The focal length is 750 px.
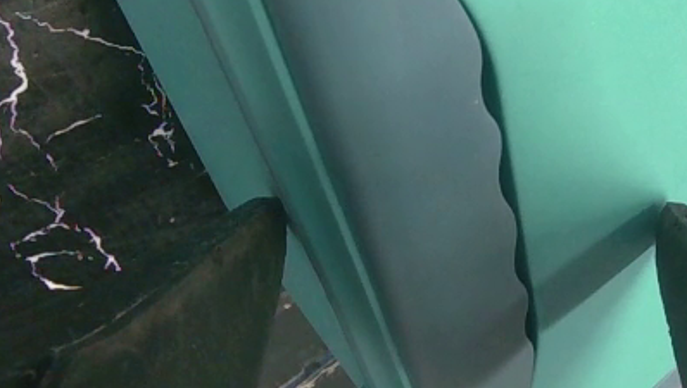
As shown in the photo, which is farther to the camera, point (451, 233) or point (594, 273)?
point (594, 273)

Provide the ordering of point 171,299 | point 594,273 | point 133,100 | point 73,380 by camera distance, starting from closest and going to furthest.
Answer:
point 73,380
point 171,299
point 594,273
point 133,100

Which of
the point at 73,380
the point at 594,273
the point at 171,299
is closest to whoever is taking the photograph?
the point at 73,380

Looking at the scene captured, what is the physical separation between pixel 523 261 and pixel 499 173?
0.070 ft

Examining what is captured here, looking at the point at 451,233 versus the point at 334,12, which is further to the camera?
the point at 451,233

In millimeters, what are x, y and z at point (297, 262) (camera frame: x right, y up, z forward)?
(-8, -13, 151)

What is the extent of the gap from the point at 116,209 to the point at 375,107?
18.6 centimetres

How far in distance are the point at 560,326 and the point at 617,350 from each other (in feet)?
0.086

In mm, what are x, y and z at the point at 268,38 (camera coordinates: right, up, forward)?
(-9, 20, 95)

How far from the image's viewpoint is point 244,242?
12.7 cm

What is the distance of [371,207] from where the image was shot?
0.105 m

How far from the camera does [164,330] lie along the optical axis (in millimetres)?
100

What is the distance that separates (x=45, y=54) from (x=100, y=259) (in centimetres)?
7.7

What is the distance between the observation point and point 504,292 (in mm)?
127

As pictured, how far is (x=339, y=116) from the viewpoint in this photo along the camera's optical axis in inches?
3.80

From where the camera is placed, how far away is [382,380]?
0.144 m

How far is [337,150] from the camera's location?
0.100 metres

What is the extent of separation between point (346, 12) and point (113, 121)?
17.4 centimetres

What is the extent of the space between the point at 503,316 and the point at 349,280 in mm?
28

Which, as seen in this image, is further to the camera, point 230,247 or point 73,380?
point 230,247

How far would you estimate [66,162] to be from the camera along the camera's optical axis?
0.247 m

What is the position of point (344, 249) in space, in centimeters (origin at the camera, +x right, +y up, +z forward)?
(0.1, -0.8, 11.7)

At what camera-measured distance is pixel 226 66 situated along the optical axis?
10.8 cm
